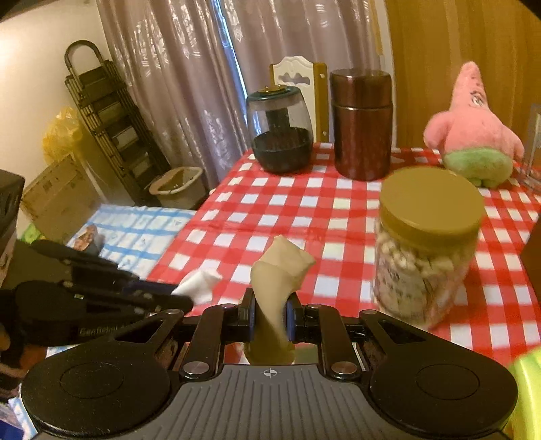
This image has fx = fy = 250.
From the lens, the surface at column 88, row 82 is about 1295mm away.
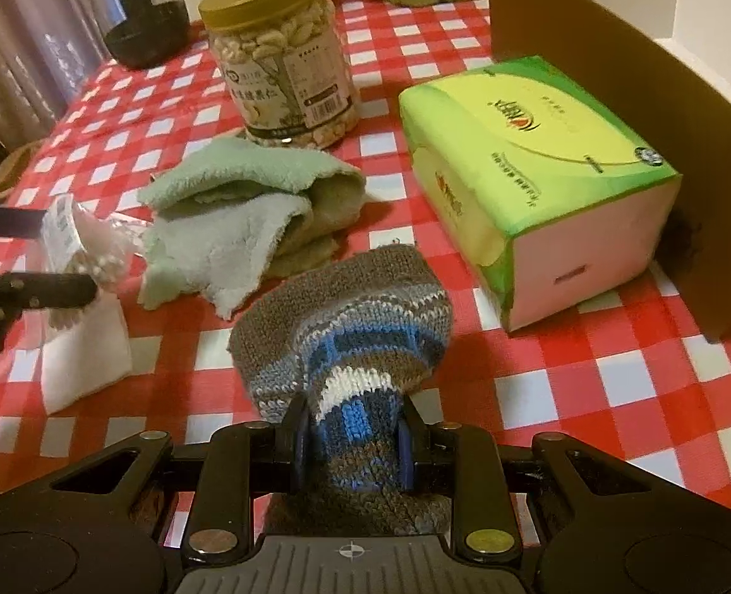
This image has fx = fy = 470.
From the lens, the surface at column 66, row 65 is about 1392mm away.
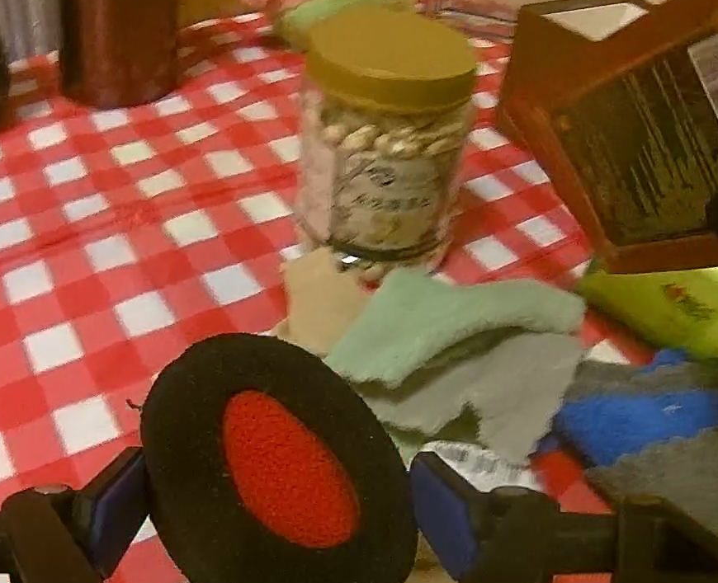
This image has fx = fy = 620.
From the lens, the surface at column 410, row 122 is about 295mm away.
